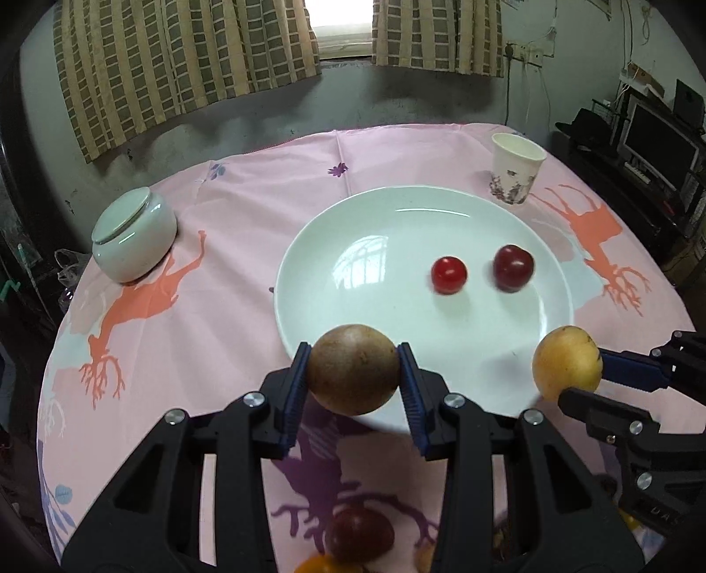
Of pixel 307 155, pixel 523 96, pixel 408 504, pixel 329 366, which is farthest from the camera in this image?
pixel 523 96

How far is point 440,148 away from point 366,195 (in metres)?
0.212

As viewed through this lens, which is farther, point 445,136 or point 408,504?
point 445,136

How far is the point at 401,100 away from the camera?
0.800 metres

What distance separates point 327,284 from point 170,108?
89.2cm

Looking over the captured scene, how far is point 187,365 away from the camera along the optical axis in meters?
0.202

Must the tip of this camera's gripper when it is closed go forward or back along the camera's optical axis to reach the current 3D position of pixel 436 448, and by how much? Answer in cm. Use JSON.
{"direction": "back", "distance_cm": 6.7}

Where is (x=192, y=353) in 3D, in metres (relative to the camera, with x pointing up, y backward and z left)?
(-0.068, -0.209, 0.146)

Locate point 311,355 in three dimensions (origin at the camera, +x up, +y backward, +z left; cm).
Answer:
(-3.2, -10.8, 1.7)

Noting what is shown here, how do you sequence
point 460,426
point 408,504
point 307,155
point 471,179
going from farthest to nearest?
point 307,155 > point 471,179 > point 408,504 > point 460,426

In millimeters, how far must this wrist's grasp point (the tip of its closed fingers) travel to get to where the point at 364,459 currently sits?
88

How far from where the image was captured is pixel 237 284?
0.838ft

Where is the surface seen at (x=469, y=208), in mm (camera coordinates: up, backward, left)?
(79, -274, -129)

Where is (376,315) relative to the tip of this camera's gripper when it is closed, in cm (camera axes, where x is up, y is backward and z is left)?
(0.5, -9.0, -1.9)

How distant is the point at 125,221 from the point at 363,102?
0.834 m

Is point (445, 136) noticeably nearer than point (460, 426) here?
No

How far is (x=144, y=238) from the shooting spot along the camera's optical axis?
10.23 inches

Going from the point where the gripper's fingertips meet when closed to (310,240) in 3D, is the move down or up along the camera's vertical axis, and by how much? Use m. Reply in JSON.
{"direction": "up", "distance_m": 0.071}

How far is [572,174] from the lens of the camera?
34.4 centimetres

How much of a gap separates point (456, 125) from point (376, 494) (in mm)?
592

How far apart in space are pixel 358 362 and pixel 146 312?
0.904ft

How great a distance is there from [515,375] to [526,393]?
0.097 ft

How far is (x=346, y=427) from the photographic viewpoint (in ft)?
0.544

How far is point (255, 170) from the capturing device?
15.62 inches

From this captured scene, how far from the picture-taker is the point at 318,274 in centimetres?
24.5

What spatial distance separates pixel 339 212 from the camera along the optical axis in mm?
274
